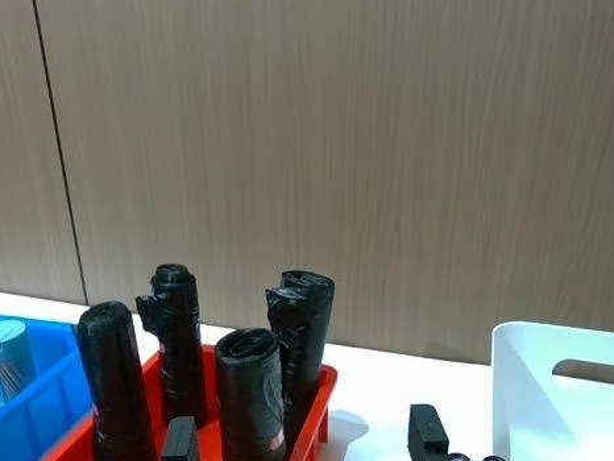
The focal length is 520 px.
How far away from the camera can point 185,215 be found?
0.660 metres

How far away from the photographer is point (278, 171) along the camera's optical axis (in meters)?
0.609

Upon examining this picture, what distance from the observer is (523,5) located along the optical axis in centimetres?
49.4

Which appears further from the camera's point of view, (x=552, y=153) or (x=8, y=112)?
(x=8, y=112)

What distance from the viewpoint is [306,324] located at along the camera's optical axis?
41.9cm

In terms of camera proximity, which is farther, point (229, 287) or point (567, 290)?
point (229, 287)

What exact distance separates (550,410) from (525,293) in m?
0.142

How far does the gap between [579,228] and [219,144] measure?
1.323ft

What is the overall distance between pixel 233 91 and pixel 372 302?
0.964 feet

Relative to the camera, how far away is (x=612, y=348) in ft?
1.453

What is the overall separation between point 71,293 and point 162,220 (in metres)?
0.208

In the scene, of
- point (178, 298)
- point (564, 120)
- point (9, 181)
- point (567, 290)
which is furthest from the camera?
point (9, 181)

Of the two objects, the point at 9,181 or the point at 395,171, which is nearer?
the point at 395,171

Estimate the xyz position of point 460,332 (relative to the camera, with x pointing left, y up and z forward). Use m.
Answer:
(-0.180, -0.120, 0.607)

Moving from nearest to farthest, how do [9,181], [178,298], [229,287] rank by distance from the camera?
[178,298] < [229,287] < [9,181]

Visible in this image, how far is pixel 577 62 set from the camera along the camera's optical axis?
49.6 cm

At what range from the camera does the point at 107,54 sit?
0.624 meters

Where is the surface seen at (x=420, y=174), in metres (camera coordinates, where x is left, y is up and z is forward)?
(-0.122, 0.059, 0.566)

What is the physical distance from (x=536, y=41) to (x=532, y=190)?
14.2cm

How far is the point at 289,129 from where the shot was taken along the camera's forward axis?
0.590m

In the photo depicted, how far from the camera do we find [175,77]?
0.608m

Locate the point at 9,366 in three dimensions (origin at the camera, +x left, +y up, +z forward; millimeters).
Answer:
(292, -134, 491)

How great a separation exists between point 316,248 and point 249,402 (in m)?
0.318
